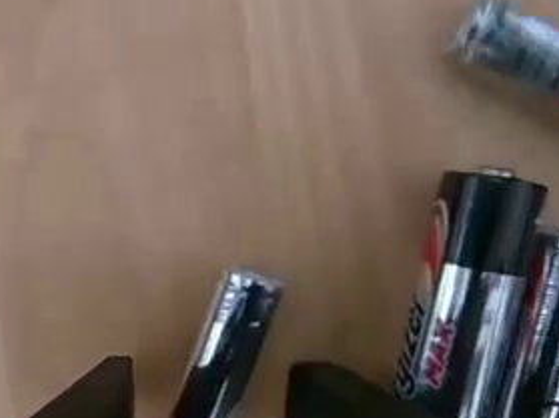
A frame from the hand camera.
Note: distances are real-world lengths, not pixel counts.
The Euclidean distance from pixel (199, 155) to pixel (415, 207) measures 29 millimeters.
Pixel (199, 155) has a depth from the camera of 89 millimeters.
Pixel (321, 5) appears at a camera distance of 87 millimeters.
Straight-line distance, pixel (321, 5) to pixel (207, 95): 18 millimeters.
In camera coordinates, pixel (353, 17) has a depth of 87 millimeters.
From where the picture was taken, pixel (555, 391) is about 84 millimeters away.
